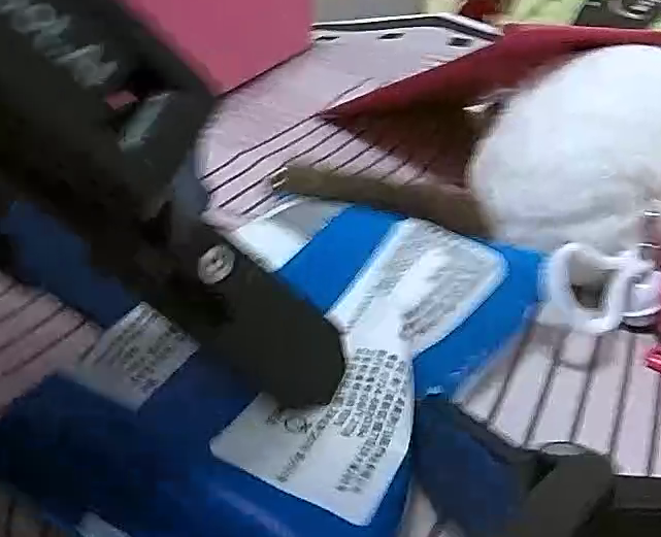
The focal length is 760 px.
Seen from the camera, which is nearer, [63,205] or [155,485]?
[63,205]

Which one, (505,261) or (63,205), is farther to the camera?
(505,261)

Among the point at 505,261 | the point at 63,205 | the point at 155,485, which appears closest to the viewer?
the point at 63,205

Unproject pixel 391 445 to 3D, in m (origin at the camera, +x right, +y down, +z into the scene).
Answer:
(0.011, 0.031, 0.133)

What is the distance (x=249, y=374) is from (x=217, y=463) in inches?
0.65

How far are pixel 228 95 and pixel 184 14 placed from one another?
69mm

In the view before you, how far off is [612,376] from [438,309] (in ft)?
0.192

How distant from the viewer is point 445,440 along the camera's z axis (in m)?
0.125

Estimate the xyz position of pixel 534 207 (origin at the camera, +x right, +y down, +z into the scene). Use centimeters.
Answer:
(5.7, -1.6, 20.9)

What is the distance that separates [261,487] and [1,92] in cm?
7.7

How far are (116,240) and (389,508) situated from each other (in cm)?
6.5

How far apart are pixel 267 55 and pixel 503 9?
20.20 inches

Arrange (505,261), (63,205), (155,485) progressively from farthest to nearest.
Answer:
(505,261), (155,485), (63,205)

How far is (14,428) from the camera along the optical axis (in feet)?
0.412

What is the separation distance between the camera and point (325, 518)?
119mm

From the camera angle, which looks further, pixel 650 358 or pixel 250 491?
pixel 650 358

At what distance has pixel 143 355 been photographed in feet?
0.455

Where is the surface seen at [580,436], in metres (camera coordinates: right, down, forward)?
(0.059, 0.039, 0.171)

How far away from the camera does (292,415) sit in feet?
0.436

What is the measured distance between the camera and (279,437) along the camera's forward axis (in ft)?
0.424

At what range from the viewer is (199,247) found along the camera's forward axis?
0.338 feet

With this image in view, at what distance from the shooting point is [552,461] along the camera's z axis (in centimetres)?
9.9

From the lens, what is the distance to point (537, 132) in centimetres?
21.8
